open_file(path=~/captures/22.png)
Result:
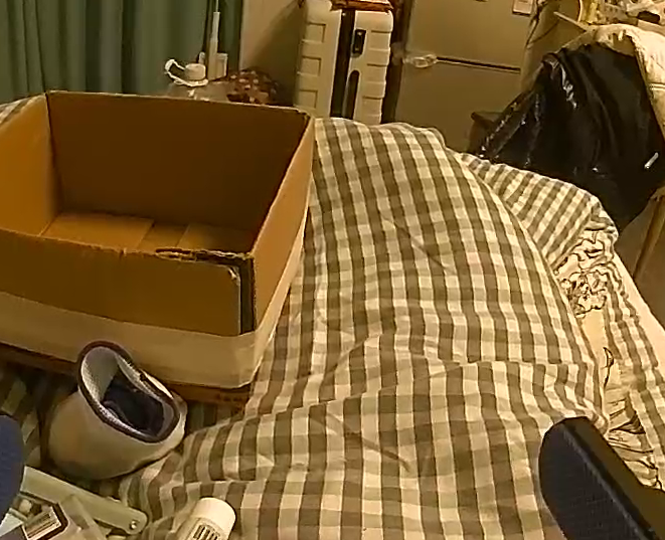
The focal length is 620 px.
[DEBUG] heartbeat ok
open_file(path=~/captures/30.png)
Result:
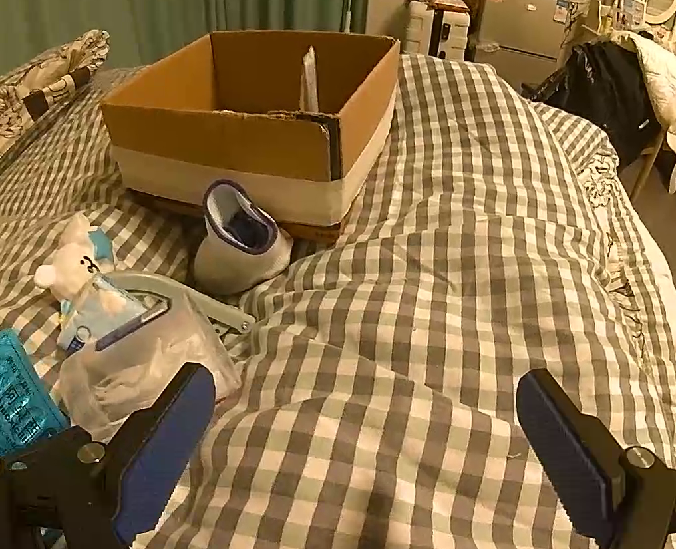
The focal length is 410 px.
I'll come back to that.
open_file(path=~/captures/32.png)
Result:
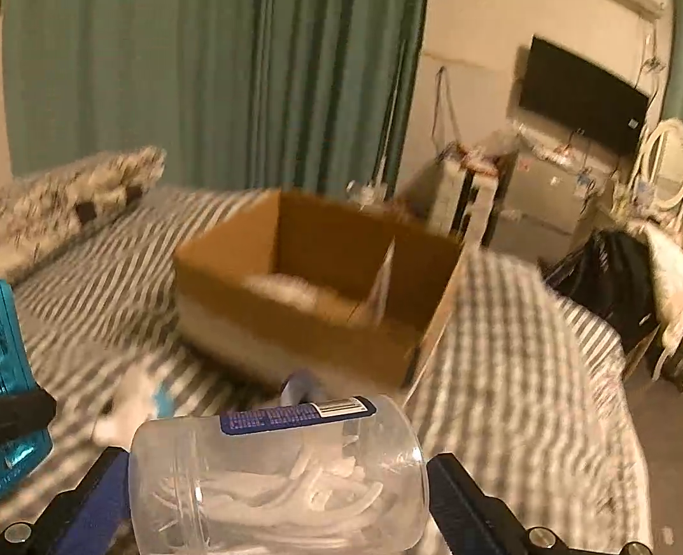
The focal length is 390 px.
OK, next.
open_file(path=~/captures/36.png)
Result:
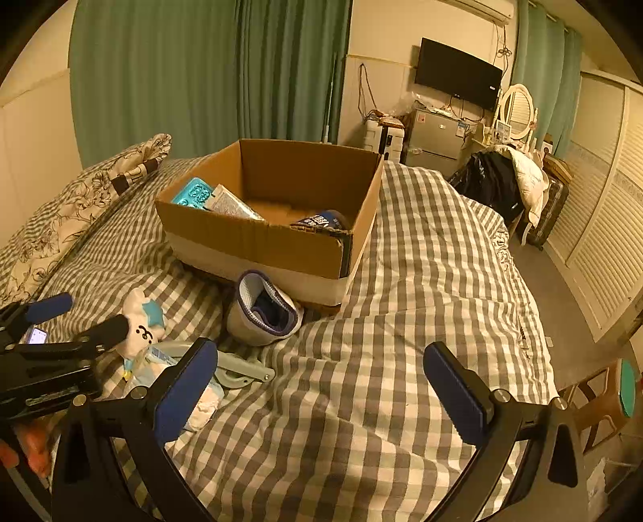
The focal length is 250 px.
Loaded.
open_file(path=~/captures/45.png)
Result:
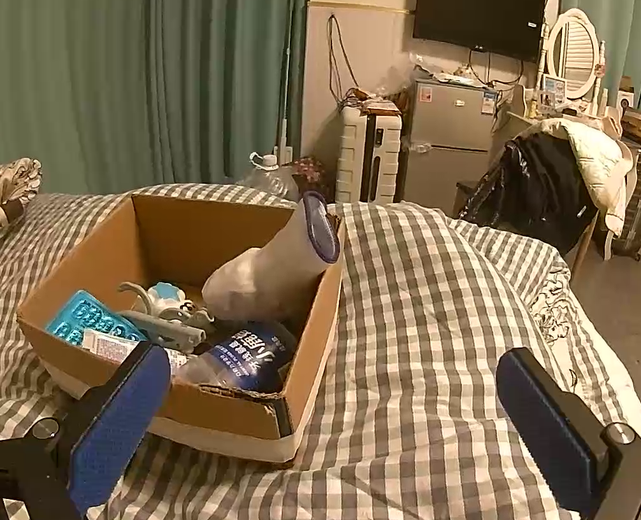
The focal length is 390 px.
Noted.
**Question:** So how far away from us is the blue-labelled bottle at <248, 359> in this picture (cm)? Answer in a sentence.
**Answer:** Seen from the camera, the blue-labelled bottle at <248, 359> lies at a depth of 26.8 cm.

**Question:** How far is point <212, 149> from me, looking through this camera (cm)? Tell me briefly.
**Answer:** The range from the camera to point <212, 149> is 215.3 cm.

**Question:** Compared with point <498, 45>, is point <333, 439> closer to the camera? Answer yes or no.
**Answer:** yes

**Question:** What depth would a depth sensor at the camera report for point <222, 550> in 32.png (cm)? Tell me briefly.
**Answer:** Point <222, 550> in 32.png appears at a camera distance of 8.0 cm.

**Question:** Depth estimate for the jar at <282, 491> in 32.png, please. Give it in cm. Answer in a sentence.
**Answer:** The z-distance from the camera to the jar at <282, 491> in 32.png is 9.1 cm.

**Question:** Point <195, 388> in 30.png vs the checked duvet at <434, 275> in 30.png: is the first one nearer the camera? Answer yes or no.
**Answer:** yes

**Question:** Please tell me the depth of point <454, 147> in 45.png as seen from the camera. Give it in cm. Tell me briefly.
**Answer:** Point <454, 147> in 45.png lies at roughly 169.9 cm from the camera.

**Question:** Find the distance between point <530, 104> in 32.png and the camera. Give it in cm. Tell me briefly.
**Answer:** Point <530, 104> in 32.png is at a depth of 174.7 cm.

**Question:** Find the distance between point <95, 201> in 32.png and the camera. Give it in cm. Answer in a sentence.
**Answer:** Point <95, 201> in 32.png has a depth from the camera of 53.5 cm.

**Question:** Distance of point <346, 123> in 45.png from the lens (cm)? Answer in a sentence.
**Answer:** The z-distance from the camera to point <346, 123> in 45.png is 162.3 cm.

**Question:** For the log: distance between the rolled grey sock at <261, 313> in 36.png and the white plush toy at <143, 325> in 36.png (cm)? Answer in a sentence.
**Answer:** Between the rolled grey sock at <261, 313> in 36.png and the white plush toy at <143, 325> in 36.png, the distance is 10.6 cm.

